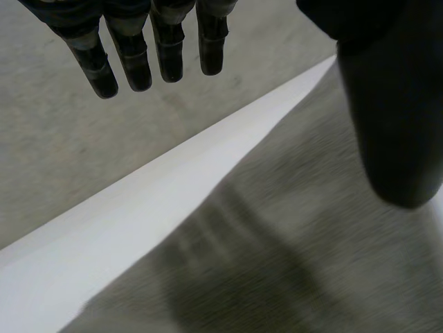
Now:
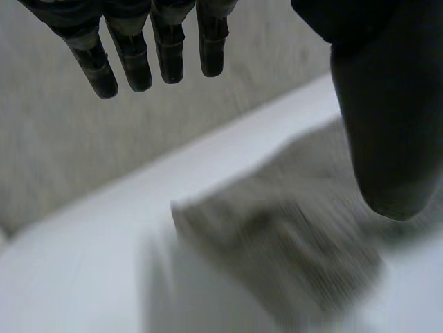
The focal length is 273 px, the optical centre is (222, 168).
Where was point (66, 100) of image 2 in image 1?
[25, 184]
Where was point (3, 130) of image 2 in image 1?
out of view
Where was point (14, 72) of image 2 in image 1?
out of view
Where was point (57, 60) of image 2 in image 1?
[16, 148]
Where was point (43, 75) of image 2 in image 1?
[1, 164]
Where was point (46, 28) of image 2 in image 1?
[5, 121]
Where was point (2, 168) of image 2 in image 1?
out of view
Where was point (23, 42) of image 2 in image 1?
out of view
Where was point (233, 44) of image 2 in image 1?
[195, 118]
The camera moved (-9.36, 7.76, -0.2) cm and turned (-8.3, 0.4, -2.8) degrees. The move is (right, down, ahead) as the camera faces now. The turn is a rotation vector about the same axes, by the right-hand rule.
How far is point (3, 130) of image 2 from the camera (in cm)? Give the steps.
Same point in image 1: out of view, so can't triangulate
Depth: about 55.5 cm
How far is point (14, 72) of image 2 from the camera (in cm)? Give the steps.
Same point in image 1: out of view, so can't triangulate
Depth: about 52.7 cm
